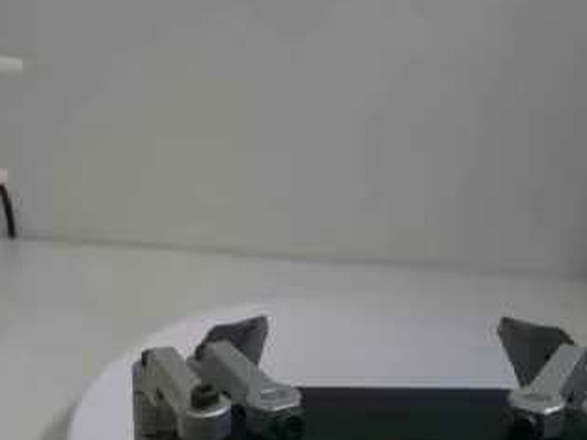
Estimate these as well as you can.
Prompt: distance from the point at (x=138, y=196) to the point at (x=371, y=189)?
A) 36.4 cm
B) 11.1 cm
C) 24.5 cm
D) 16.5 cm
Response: C

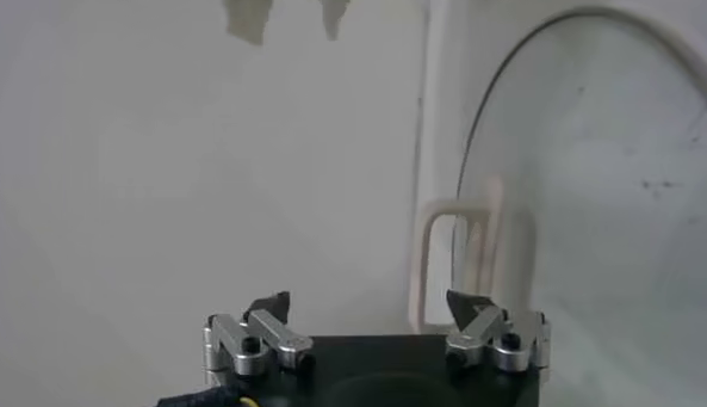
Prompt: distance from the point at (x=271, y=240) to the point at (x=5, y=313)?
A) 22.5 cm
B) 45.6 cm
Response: B

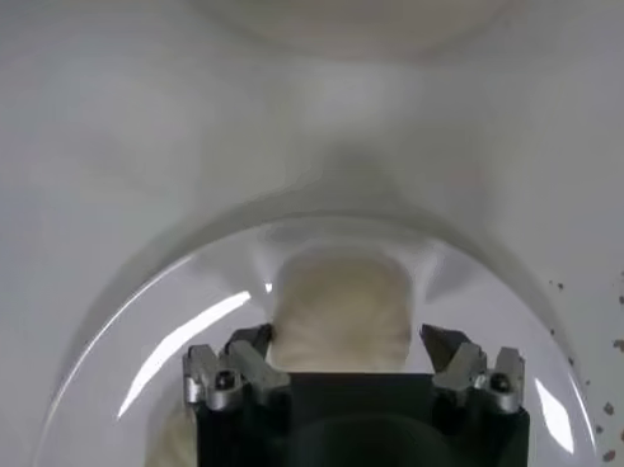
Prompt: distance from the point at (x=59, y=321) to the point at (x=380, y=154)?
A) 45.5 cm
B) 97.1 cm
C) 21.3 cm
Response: C

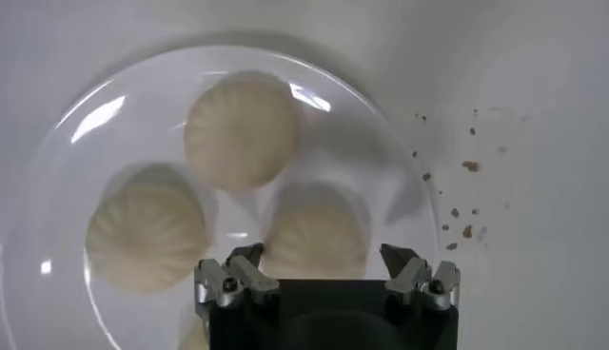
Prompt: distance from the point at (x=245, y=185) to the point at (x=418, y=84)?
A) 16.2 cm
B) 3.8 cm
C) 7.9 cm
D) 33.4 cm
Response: A

